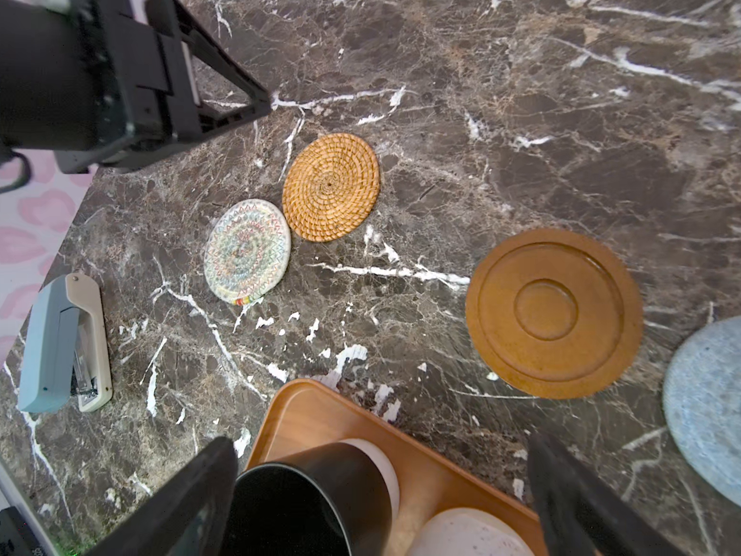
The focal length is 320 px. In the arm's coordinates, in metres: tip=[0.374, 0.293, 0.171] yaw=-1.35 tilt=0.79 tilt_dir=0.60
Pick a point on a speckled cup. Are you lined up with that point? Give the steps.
Speckled cup: pixel (464, 534)
Where the gripper would land if lowered vertically: (453, 399)
Offset right in the picture ≈ 0.010 m
Offset up in the picture ≈ -0.059 m
Picture right, in the arm's axes = (cos(yaw), sin(yaw)) = (cos(-1.35), sin(-1.35)) = (0.219, -0.976)
Picture up, in the arm's axes = (-sin(yaw), cos(yaw)) = (0.976, 0.219)
Move = offset right × picture right + offset up × picture up = 0.010 × (0.219, -0.976) + (-0.059) × (0.976, 0.219) = (-0.055, -0.023) m
Target = tip + move = (0.374, 0.293) + (-0.055, -0.023) = (0.319, 0.270) m
Length of the move = √((-0.055)² + (-0.023)²) = 0.060 m
Lined up (within 0.02 m)? 0.060 ≥ 0.02, so no
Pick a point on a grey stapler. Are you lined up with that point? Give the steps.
Grey stapler: pixel (64, 346)
Where the gripper would land if lowered vertically: (453, 399)
Offset right in the picture ≈ -0.406 m
Offset up in the picture ≈ 0.036 m
Picture right, in the arm's axes = (cos(yaw), sin(yaw)) = (cos(-1.35), sin(-1.35)) = (0.219, -0.976)
Picture up, in the arm's axes = (-sin(yaw), cos(yaw)) = (0.976, 0.219)
Move = offset right × picture right + offset up × picture up = -0.406 × (0.219, -0.976) + 0.036 × (0.976, 0.219) = (-0.054, 0.404) m
Target = tip + move = (0.374, 0.293) + (-0.054, 0.404) = (0.320, 0.697) m
Length of the move = √((-0.054)² + 0.404²) = 0.408 m
Lined up (within 0.02 m)? 0.408 ≥ 0.02, so no
